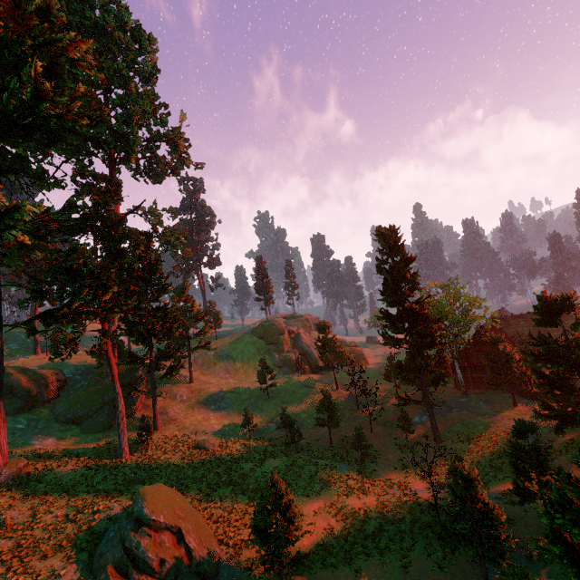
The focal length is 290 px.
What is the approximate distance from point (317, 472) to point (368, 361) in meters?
42.8

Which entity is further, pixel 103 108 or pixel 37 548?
pixel 103 108

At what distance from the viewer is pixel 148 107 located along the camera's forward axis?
115 feet

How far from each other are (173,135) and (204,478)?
3983cm

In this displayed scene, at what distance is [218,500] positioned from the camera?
2220 centimetres

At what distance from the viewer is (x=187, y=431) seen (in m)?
34.6

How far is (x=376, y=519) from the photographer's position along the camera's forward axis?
2059 cm

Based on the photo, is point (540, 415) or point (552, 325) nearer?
point (540, 415)

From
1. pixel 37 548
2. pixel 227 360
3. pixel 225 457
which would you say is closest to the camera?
pixel 37 548

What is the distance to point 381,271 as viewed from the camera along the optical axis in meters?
33.4

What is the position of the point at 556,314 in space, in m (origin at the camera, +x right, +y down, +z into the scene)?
(21.34, 1.99, 23.19)

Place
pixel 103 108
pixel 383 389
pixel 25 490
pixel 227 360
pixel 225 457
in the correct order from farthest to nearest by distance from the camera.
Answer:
1. pixel 227 360
2. pixel 383 389
3. pixel 103 108
4. pixel 225 457
5. pixel 25 490

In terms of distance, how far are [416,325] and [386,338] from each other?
154 inches

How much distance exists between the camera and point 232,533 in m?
19.2

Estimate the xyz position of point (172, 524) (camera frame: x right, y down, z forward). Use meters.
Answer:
(-6.31, 12.60, 15.60)

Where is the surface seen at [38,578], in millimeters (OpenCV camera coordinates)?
(-11341, 13017, 13078)

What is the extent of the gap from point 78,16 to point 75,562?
53.0 m

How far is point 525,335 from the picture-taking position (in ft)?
169

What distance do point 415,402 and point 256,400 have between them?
23.0 meters

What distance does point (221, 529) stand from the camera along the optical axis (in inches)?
768

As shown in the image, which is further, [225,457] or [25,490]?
[225,457]

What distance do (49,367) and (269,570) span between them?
146ft

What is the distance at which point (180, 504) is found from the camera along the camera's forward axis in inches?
701
